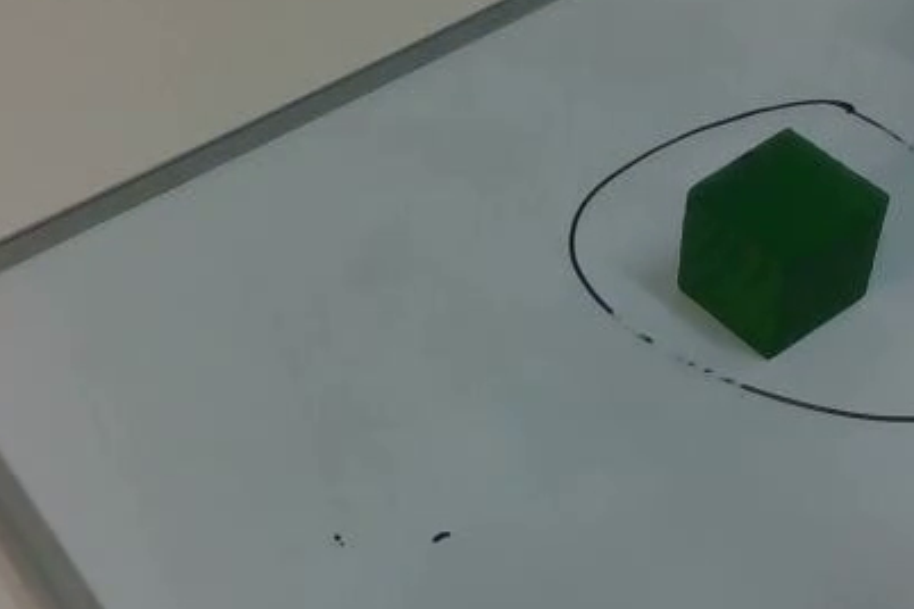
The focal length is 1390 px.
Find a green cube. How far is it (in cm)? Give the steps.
Pixel: (780, 228)
Opposite edges: (717, 316), (839, 164)
Size in the image = √((839 − 717)² + (316 − 164)²) = 195 px
True size ≈ 6.7 cm
Depth = focal length × true size / size in the image = 1390 × 6.7 / 195 = 47.8 cm
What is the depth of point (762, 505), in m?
0.467
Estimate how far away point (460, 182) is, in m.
0.577
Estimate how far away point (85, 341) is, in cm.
53.5
